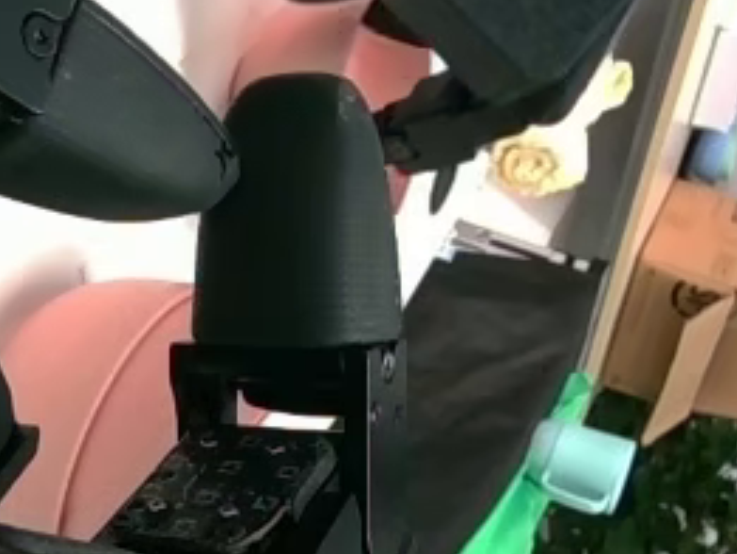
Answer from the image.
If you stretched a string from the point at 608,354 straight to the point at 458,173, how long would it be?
138.9 cm or so.

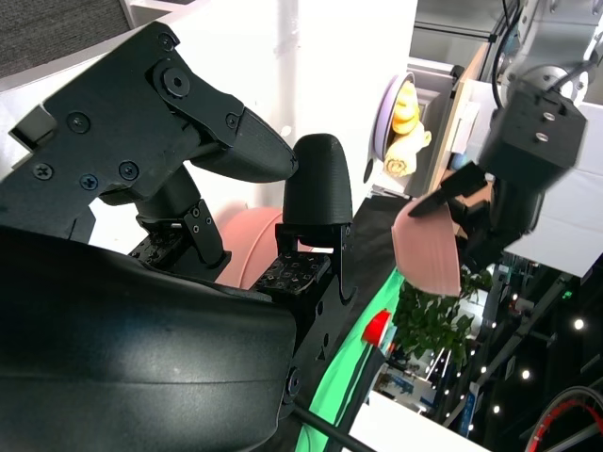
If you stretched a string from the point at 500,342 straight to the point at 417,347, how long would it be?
178.1 cm or so.

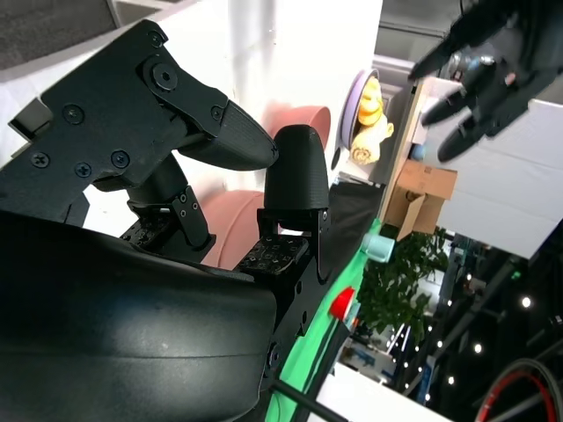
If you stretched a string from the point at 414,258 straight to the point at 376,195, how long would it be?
269.5 cm or so.

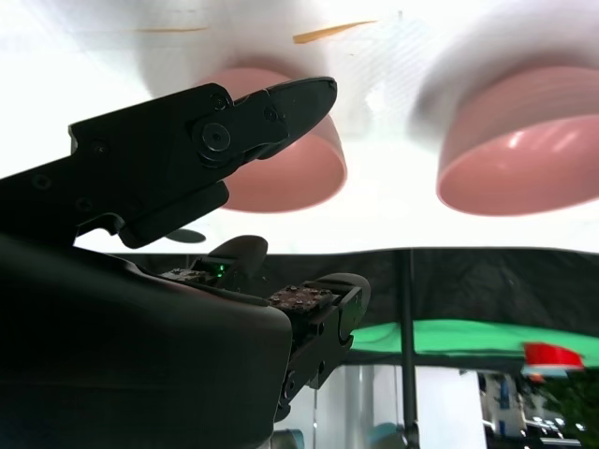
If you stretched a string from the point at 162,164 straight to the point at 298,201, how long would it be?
18.2 cm or so.

